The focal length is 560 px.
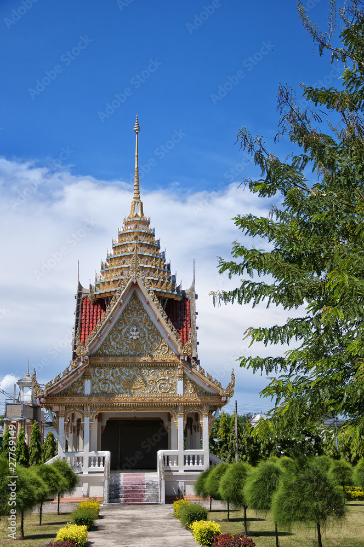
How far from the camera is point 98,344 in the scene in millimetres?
22062

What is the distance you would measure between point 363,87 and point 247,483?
8.70 m

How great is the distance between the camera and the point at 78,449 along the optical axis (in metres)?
25.4

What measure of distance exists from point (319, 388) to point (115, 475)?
13024mm

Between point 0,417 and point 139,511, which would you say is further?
point 0,417

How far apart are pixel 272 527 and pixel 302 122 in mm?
10565

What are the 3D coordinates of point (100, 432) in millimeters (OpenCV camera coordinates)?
(-3420, 6713, 23453)

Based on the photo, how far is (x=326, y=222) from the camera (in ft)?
35.5

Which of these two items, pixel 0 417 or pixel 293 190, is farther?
pixel 0 417

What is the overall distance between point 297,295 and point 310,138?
3.22 m

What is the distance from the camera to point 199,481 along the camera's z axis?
17.8 meters

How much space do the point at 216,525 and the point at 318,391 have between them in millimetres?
4358

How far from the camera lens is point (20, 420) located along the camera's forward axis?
32781 millimetres

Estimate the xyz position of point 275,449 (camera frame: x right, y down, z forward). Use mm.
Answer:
(2044, 3867, 12211)

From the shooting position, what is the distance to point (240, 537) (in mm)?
10805

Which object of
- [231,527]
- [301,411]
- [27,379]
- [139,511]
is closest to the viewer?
[301,411]

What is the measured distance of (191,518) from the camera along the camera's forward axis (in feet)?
45.8

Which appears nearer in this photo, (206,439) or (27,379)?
(206,439)

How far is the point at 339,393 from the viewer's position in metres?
9.76

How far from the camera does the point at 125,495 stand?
19.6 m

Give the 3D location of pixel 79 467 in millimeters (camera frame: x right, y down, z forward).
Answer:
(-3841, 7282, 20859)

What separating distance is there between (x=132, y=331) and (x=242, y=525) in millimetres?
9557

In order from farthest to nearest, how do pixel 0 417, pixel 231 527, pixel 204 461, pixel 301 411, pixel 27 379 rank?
pixel 0 417 → pixel 27 379 → pixel 204 461 → pixel 231 527 → pixel 301 411
